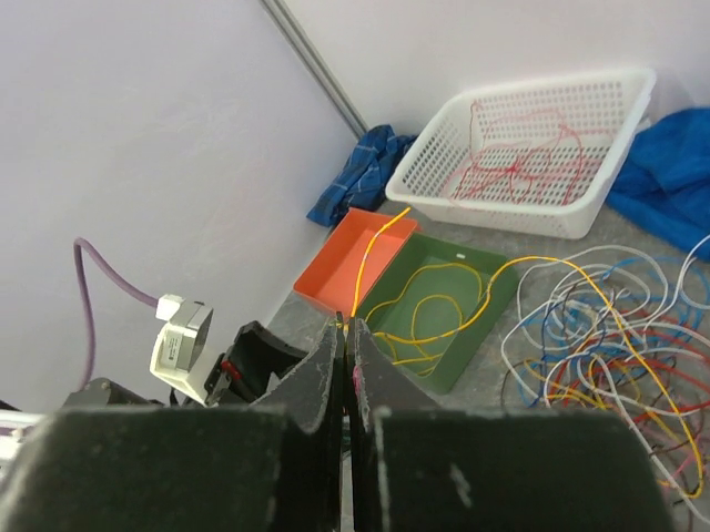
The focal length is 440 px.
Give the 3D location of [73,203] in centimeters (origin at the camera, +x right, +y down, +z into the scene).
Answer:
(-45.2, -10.3, 69.5)

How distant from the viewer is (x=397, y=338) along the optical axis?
668mm

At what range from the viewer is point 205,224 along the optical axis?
2.776ft

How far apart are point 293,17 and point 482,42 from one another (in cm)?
40.0

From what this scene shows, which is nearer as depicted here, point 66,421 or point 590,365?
point 66,421

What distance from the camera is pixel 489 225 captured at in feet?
2.231

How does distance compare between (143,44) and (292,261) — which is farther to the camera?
(292,261)

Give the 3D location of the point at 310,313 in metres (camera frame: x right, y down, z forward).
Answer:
(-0.082, 0.088, 0.831)

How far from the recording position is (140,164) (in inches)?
29.59

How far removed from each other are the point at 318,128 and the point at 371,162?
0.164 meters

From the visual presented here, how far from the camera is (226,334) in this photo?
3.002ft

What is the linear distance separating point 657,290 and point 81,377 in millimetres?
875

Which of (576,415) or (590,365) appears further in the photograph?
(590,365)

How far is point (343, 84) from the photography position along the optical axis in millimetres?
964

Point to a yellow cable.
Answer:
(361, 272)

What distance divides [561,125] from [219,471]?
2.608ft

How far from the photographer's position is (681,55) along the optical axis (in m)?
0.553

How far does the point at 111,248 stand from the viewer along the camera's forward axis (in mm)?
742
